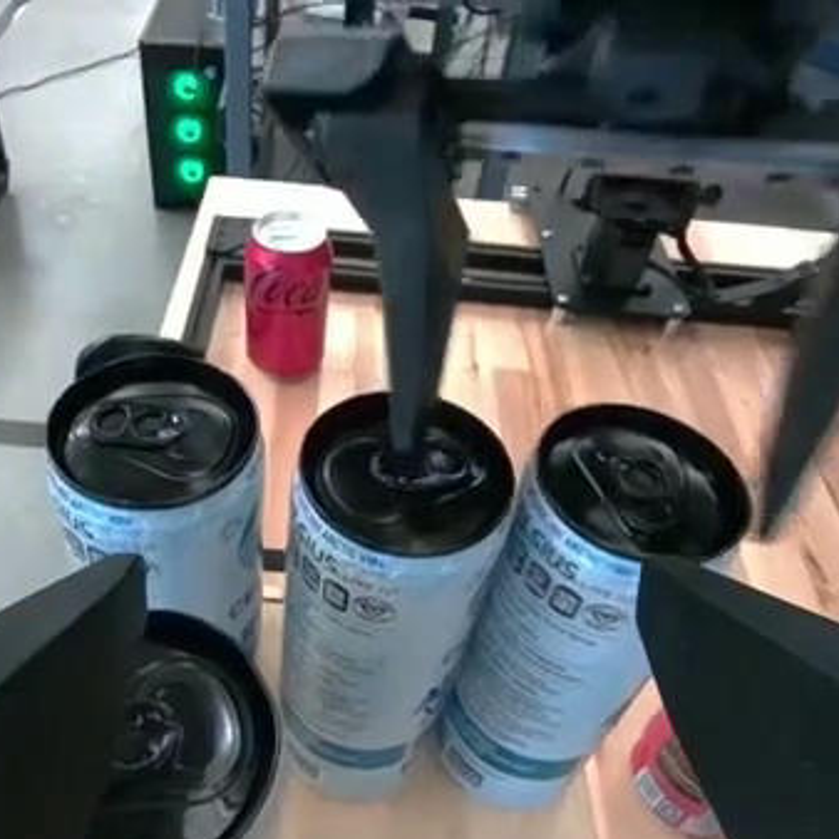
**Question:** If the black-topped can at pixel 634,487 stays put, which way does the tall silver printed beverage can at pixel 155,438 go to reach it, right or left?
**Answer:** right

**Question:** Would 4 centimetres of travel straight ahead put the fingertips further forward than the tall silver printed beverage can at pixel 155,438?
**Answer:** no

